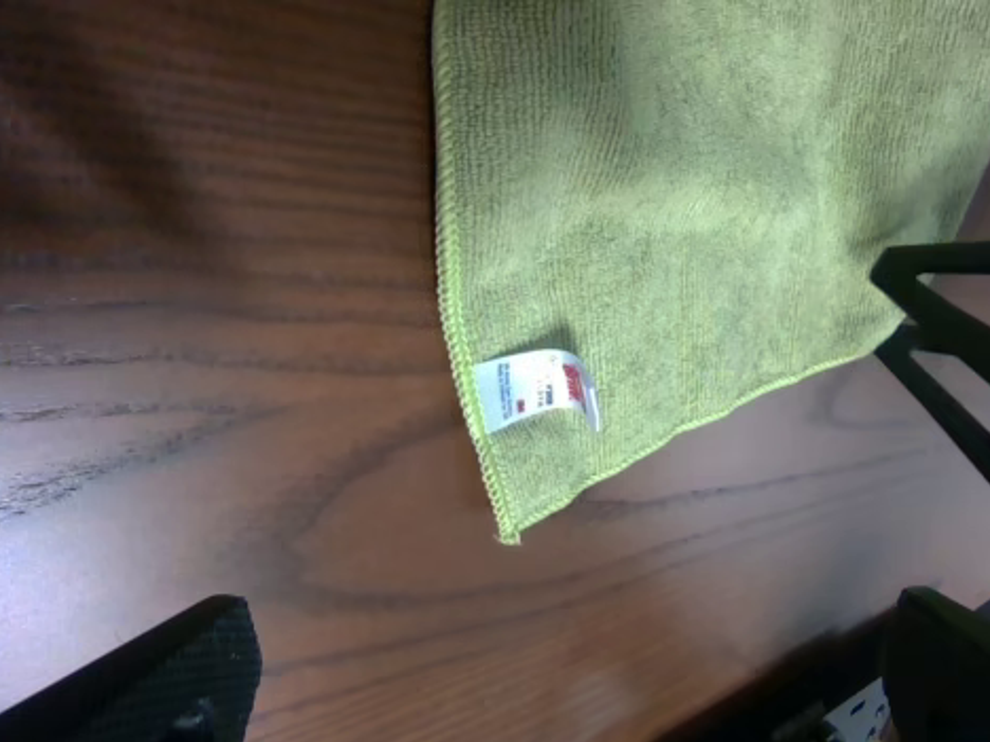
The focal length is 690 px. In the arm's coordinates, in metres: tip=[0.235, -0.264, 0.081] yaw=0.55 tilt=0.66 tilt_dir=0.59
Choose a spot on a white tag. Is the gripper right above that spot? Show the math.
White tag: pixel (536, 381)
Where the gripper would land: (313, 392)
Error right in the image ≈ 0.060 m
Error up in the image ≈ -0.012 m
Image right, in the arm's axes = (cos(yaw), sin(yaw)) = (cos(0.55), sin(0.55)) = (0.853, 0.523)
Image up, in the arm's axes = (-sin(yaw), cos(yaw)) = (-0.523, 0.853)
Move = error right × image right + error up × image up = 0.060 × (0.853, 0.523) + (-0.012) × (-0.523, 0.853) = (0.057, 0.021) m
Goal = tip + move = (0.235, -0.264) + (0.057, 0.021) = (0.292, -0.243) m
Distance to move = √(0.057² + 0.021²) = 0.061 m
Lined up (within 0.02 m)? 0.061 ≥ 0.02, so no
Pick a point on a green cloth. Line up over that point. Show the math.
Green cloth: pixel (701, 149)
Where the gripper would land: (313, 392)
Error right in the image ≈ 0.119 m
Error up in the image ≈ 0.048 m
Image right, in the arm's axes = (cos(yaw), sin(yaw)) = (cos(0.55), sin(0.55)) = (0.853, 0.523)
Image up, in the arm's axes = (-sin(yaw), cos(yaw)) = (-0.523, 0.853)
Move = error right × image right + error up × image up = 0.119 × (0.853, 0.523) + 0.048 × (-0.523, 0.853) = (0.076, 0.103) m
Goal = tip + move = (0.235, -0.264) + (0.076, 0.103) = (0.311, -0.161) m
Distance to move = √(0.076² + 0.103²) = 0.128 m
Lined up before moving (within 0.02 m)? 0.128 ≥ 0.02, so no
